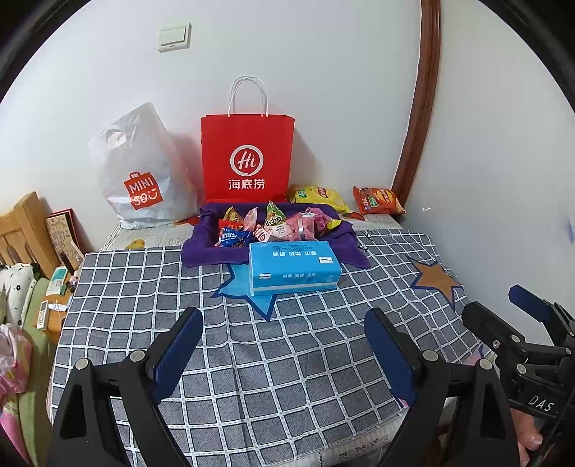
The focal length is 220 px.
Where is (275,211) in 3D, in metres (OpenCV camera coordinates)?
(-0.017, -0.093, 0.526)

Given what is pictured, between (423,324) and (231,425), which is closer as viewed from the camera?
(231,425)

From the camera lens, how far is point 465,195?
479 millimetres

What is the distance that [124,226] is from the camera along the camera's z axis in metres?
0.50

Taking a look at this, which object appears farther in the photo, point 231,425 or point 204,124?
point 204,124

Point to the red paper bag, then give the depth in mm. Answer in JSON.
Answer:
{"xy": [247, 158], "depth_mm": 516}

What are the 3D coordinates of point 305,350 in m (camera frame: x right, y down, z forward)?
(0.032, 0.142, 0.290)

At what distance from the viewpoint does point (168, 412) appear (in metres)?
0.20

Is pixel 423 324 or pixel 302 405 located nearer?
pixel 302 405

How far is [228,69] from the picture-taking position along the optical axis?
42.4 centimetres

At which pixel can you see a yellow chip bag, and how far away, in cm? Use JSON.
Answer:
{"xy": [320, 197], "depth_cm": 65.0}

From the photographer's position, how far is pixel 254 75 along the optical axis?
45.1 centimetres

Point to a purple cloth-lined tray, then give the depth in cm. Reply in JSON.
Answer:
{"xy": [201, 247], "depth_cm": 41.0}

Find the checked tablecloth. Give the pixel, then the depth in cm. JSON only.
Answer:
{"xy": [251, 359], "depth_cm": 27.6}

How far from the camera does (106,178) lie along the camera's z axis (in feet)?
1.30

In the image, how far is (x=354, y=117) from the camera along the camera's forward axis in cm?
58.0

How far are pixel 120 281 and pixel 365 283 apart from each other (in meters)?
0.50

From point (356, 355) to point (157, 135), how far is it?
1.884 feet

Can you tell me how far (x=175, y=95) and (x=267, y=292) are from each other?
21.87 inches

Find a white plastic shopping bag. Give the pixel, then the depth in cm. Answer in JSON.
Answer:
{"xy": [143, 171], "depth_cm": 41.6}

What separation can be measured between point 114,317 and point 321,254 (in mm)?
392

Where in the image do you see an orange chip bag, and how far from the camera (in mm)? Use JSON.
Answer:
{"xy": [378, 200], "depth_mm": 700}

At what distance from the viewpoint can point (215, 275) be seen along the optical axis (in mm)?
404
